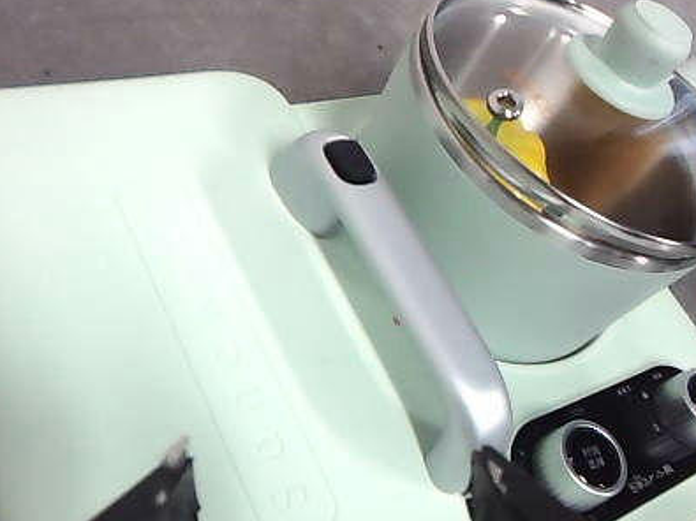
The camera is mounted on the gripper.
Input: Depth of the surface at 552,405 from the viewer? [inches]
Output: Roughly 14.1 inches
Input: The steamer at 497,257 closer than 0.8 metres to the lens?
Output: Yes
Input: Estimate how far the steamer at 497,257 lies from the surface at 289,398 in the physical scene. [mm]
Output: Roughly 101 millimetres
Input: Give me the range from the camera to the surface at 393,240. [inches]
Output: Roughly 11.2 inches
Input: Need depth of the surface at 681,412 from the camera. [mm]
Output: Roughly 364 millimetres
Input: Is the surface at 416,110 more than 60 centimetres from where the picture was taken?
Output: No
